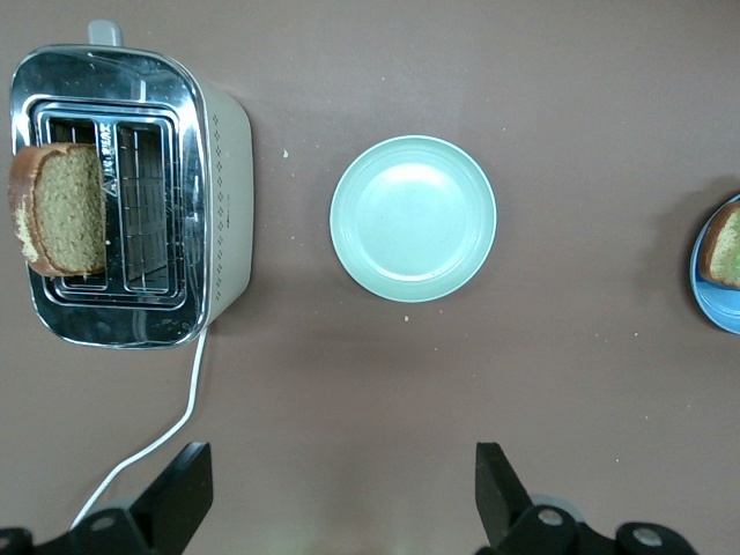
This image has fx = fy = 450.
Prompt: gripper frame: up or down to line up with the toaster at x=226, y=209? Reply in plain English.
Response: In the tool frame, the vertical direction toward the toaster at x=226, y=209 is up.

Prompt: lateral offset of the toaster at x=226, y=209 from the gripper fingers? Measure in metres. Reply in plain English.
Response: Seen from the wrist camera, the toaster at x=226, y=209 is offset from the fingertips by 0.128 m left.

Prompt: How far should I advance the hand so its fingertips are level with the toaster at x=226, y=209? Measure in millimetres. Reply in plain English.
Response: In the pointing direction, the distance still to close between the jaws and the toaster at x=226, y=209 is 264 mm.

